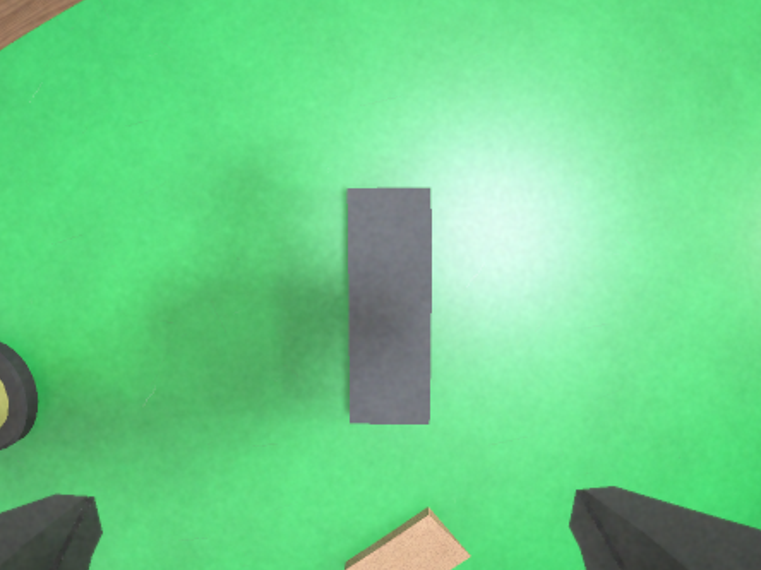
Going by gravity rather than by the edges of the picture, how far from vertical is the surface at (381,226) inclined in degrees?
90
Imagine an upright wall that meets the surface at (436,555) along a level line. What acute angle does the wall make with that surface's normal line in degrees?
15
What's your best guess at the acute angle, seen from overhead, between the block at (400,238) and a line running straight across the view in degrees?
90
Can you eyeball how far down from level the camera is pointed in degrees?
84
